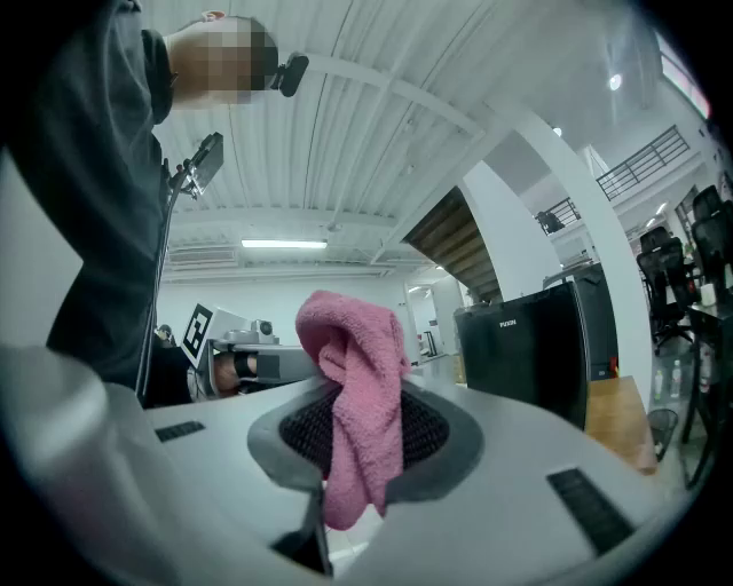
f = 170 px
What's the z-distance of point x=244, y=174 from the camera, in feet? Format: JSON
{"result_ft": 4.8}
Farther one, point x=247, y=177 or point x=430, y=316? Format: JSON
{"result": "point x=430, y=316"}
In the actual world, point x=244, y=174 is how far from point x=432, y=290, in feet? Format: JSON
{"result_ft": 15.8}
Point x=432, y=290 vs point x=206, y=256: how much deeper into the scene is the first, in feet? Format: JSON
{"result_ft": 7.6}
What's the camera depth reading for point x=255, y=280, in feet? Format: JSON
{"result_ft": 10.5}
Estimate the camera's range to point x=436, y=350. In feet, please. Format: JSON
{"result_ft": 14.0}
